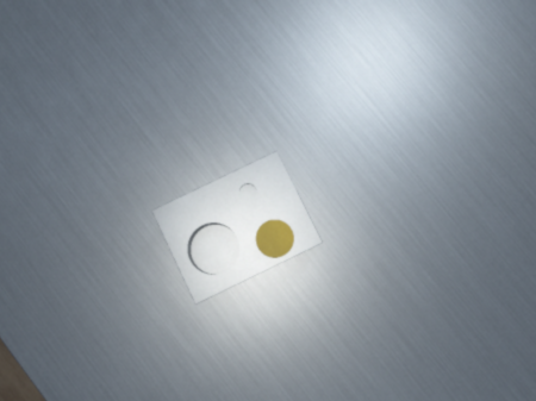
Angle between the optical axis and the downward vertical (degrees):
9
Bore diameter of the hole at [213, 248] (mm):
50
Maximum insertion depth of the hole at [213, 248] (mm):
23
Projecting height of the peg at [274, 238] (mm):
10
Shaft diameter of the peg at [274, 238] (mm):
36
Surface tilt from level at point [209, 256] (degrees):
0
